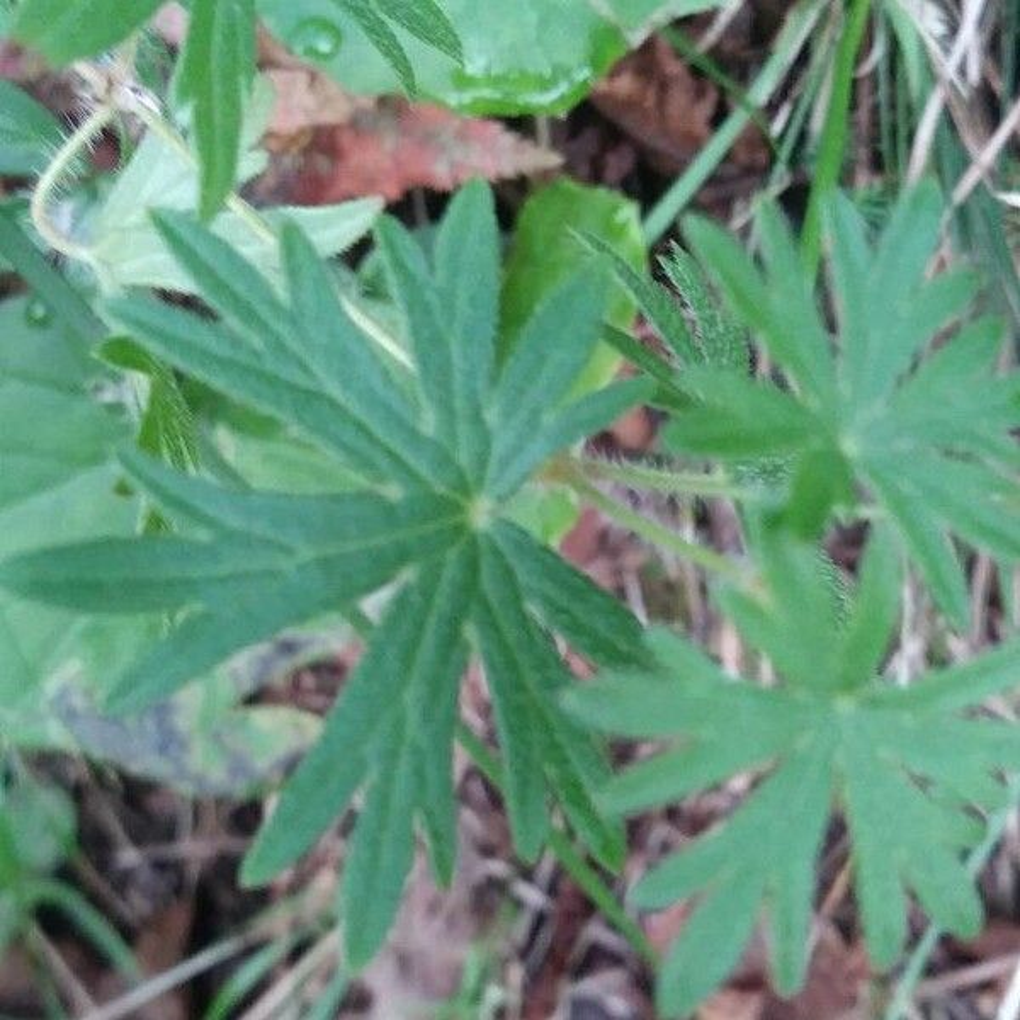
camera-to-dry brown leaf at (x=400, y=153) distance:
252 millimeters
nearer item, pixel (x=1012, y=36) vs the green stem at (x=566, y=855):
The green stem at (x=566, y=855)
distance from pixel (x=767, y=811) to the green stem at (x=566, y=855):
62 millimeters
